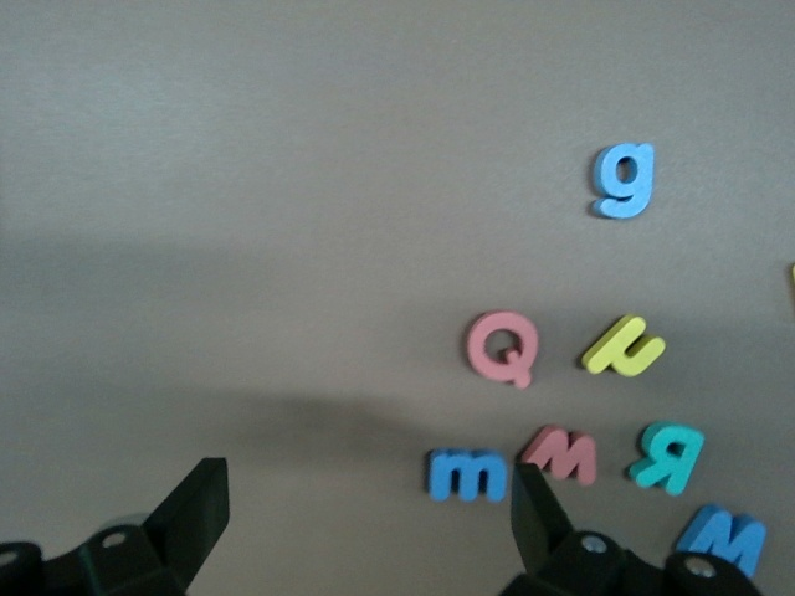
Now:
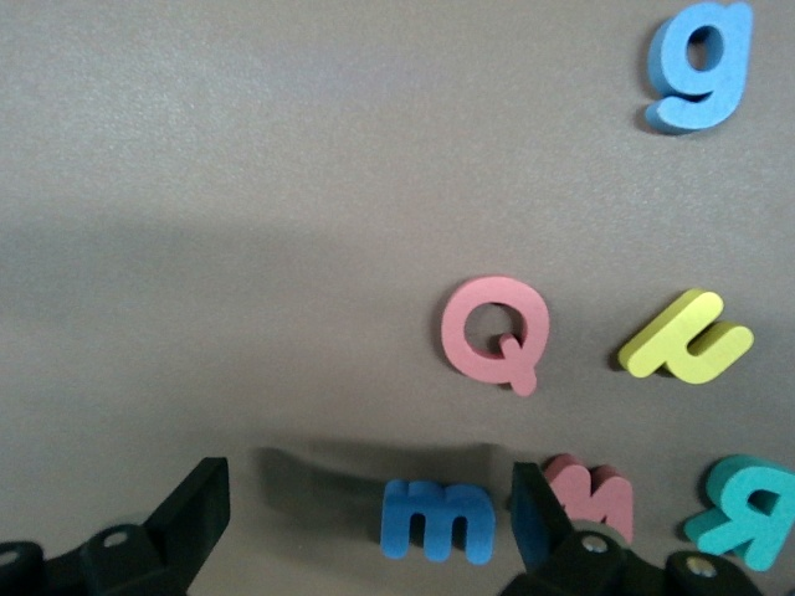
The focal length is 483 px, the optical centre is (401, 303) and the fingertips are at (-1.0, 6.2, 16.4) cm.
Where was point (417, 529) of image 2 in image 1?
[455, 480]
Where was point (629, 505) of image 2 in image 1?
[593, 457]
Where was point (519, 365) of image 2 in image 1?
[519, 368]
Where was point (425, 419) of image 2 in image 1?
[458, 405]
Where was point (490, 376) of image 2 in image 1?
[500, 376]
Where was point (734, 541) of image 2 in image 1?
[659, 476]
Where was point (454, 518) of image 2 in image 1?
[479, 471]
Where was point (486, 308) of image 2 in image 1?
[497, 332]
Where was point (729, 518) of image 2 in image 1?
[656, 461]
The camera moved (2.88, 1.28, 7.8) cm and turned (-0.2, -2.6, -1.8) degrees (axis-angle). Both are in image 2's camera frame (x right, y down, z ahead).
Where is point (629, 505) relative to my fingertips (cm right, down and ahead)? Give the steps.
Same point in image 1: (593, 457)
Lens distortion: small
Corrected for the turn = (593, 457) rotated by (0.2, 2.6, 1.8) degrees = (614, 464)
Parallax in y = 464 − 505 = -41 px
Pixels from centre = 464 − 303 = 161 px
Depth = (focal length × move down − pixels from centre × move ahead) ÷ parallax = (483 × 1.28 − 161 × 7.8) ÷ (-41) = (618.24 − 1255.8) ÷ (-41) = -637.56 ÷ (-41) = 15.6 cm
Right of the camera ≈ 7.5 cm
Down from the camera ≈ 6.7 cm
Offset = (right, down, depth) − fingertips = (7.5, 6.7, 15.6) − (-1.0, 6.2, 16.4) = (8.5, 0.5, -0.8) cm
Would closing now pinch that exact spot? no
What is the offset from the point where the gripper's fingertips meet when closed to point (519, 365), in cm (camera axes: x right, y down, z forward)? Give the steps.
Same point in image 1: (519, 368)
Lens distortion: small
Corrected for the turn = (519, 368) rotated by (0.2, 2.6, 1.8) degrees = (540, 371)
Parallax in x = 540 − 519 = 21 px
Pixels from centre = 540 − 401 = 139 px
Depth = (focal length × move right − pixels from centre × move ahead) ÷ parallax = (483 × 2.88 − 139 × 7.8) ÷ 21 = (1391.04 − 1084.2) ÷ 21 = 306.84 ÷ 21 = 14.6 cm
Right of the camera = (x − centre x) × depth ÷ focal length = (519 − 401) × 14.6 ÷ 483 = 3.6 cm
Down from the camera = (y − centre y) × depth ÷ focal length = (365 − 303) × 14.6 ÷ 483 = 1.9 cm
Offset = (right, down, depth) − fingertips = (3.6, 1.9, 14.6) − (-1.0, 6.2, 16.4) = (4.6, -4.3, -1.8) cm
Would closing now pinch that exact spot? no
